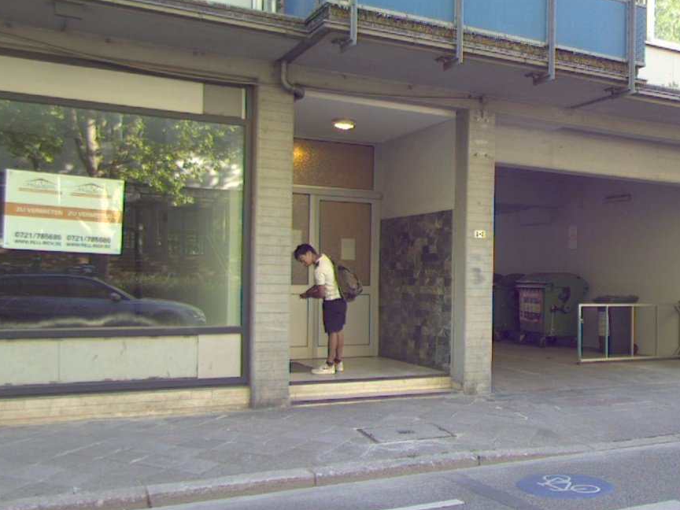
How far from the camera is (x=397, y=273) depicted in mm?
11003

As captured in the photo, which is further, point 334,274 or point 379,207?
point 379,207

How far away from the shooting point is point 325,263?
9443mm

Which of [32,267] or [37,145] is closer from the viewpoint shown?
[37,145]

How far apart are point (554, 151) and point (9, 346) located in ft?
22.8

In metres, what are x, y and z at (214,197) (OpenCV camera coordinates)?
(-1.41, -0.65, 9.37)

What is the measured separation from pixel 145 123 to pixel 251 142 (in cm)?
130

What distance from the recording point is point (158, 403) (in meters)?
8.08

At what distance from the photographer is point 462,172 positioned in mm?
9361

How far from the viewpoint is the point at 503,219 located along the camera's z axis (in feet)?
59.5

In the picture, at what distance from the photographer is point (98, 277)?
21.4m

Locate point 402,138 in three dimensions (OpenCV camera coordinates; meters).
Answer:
(0.90, -1.57, 10.87)

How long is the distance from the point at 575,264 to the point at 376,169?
233 inches

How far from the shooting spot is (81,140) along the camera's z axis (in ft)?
34.0

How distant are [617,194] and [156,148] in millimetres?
8496

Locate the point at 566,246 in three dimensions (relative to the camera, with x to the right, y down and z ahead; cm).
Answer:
(479, -18, 1588)

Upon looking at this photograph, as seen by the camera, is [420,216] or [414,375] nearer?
[414,375]

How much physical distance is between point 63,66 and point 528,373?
21.4ft

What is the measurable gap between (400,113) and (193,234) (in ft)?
10.1

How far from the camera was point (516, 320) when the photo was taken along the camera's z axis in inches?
615

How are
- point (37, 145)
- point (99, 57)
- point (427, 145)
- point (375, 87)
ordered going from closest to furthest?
point (99, 57)
point (375, 87)
point (427, 145)
point (37, 145)

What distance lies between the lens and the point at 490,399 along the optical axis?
28.5ft

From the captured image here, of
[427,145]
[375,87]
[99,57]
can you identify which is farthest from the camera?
[427,145]
